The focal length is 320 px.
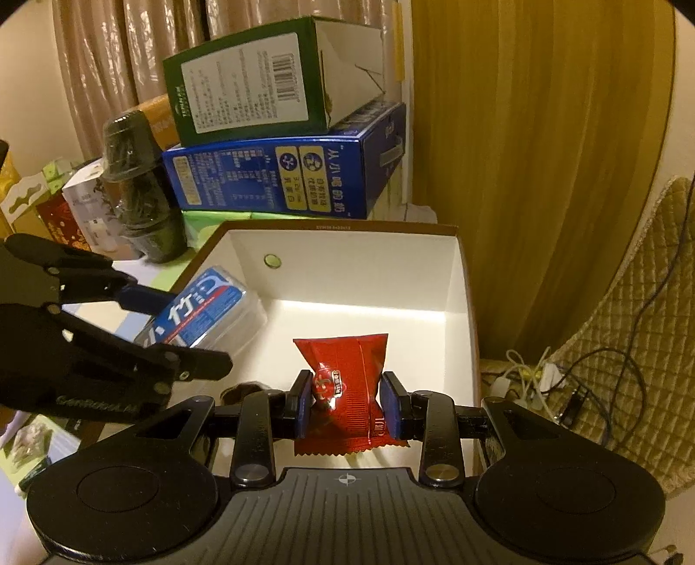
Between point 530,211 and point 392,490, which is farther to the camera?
point 530,211

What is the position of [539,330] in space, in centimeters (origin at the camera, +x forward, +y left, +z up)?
(72.0, -49.1, -7.5)

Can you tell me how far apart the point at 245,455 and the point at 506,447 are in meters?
0.058

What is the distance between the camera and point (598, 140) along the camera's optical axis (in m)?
0.386

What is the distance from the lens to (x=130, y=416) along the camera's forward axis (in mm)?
102

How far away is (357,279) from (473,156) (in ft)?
1.027

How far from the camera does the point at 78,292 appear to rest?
14.2cm

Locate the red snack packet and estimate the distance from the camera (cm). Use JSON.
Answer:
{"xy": [348, 383], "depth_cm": 13.2}

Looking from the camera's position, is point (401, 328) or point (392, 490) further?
point (401, 328)

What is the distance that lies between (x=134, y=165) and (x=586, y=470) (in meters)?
0.514

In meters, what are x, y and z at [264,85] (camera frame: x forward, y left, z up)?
(0.267, 0.081, 0.215)

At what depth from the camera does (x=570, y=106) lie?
0.364 m

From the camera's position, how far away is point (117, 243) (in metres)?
0.492

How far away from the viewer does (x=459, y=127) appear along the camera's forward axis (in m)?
0.439

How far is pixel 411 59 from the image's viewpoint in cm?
38.0

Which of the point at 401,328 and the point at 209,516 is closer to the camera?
the point at 209,516

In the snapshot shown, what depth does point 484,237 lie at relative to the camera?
0.573 m

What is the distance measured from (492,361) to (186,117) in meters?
0.740
